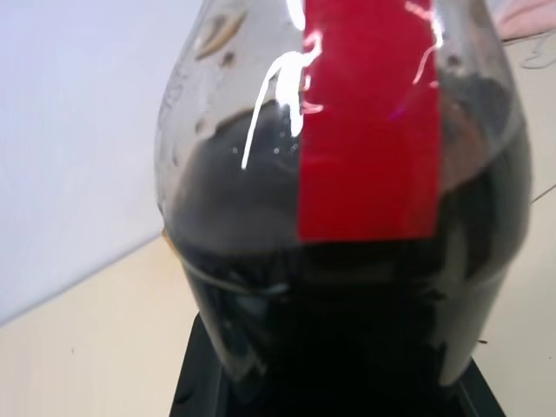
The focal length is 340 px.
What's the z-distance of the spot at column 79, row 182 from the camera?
approximately 51cm
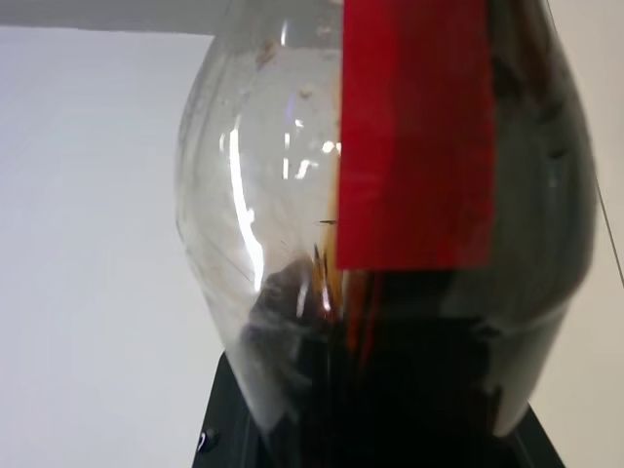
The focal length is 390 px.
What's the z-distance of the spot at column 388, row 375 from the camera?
approximately 7cm
